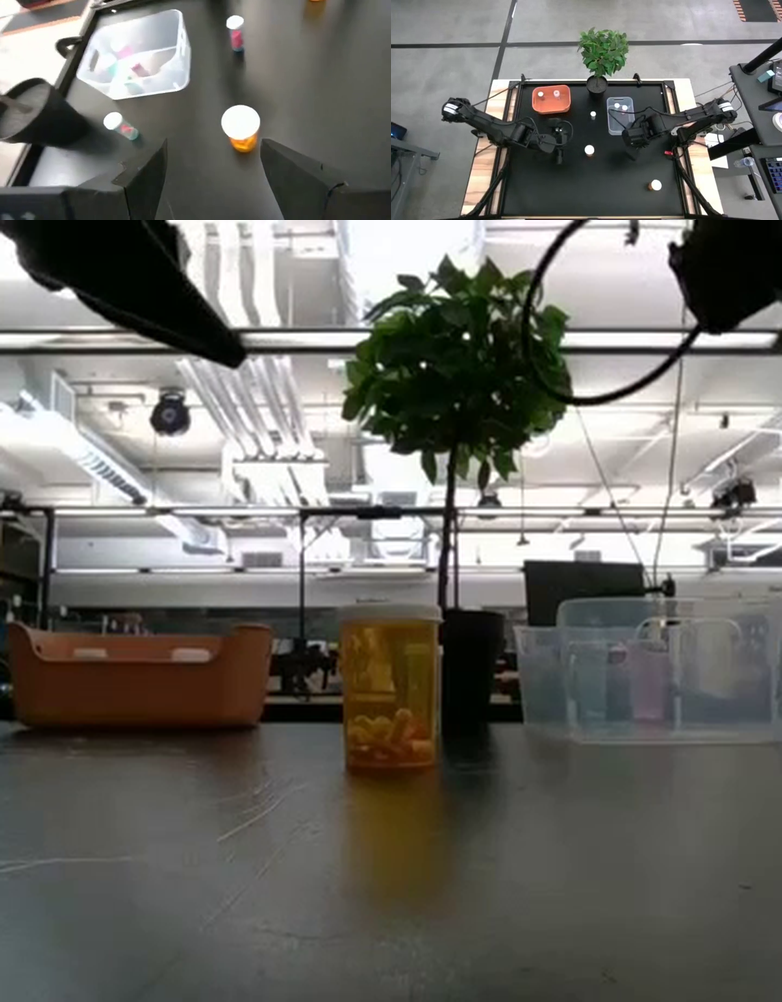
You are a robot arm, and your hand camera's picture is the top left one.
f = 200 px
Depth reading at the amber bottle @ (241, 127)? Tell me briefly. It's about 24.1 centimeters away.
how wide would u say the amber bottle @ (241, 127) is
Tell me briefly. It measures about 4.4 centimeters.
